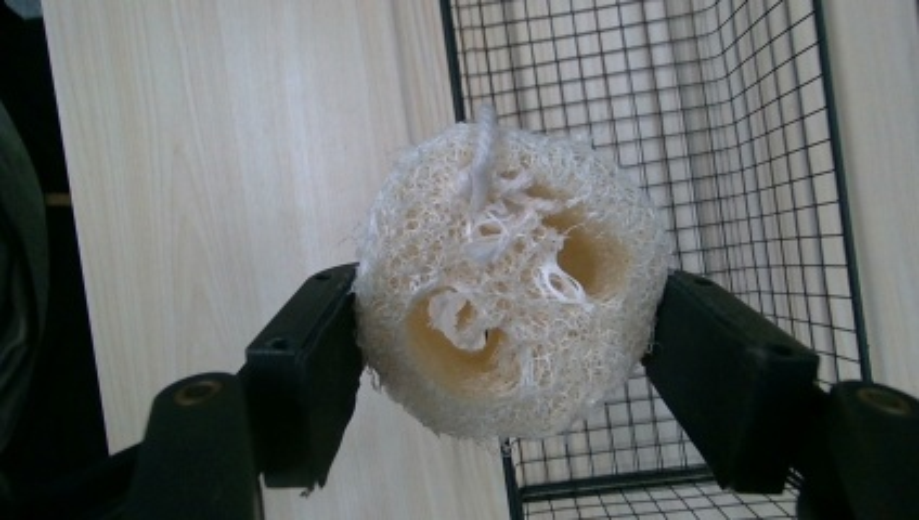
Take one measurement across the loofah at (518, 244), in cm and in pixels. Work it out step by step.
True size ≈ 5.2 cm
Edges: (461, 436), (550, 139)
Size in pixels = √((550 − 461)² + (436 − 139)²) = 310 px
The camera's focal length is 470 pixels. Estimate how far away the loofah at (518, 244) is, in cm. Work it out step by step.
Depth = focal length × true size ÷ size in pixels = 470 × 5.2 ÷ 310 = 7.9 cm
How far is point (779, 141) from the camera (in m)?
0.256
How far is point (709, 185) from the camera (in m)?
0.258
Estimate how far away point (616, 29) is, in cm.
26.2
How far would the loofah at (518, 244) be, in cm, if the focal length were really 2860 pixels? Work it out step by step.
Depth = focal length × true size ÷ size in pixels = 2860 × 5.2 ÷ 310 = 48.0 cm
